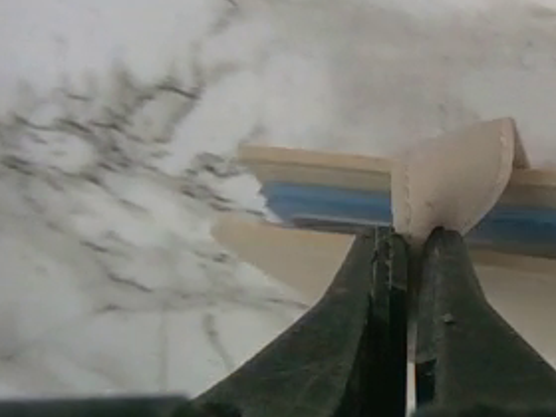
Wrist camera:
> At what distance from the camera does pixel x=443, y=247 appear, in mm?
129 millimeters
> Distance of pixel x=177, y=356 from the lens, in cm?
29.1 centimeters
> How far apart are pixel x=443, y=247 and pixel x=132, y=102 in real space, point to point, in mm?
173 millimeters
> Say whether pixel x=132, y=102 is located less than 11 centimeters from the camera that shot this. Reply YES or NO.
NO
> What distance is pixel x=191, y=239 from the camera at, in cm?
27.9 centimeters
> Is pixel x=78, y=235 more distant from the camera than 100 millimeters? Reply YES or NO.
YES
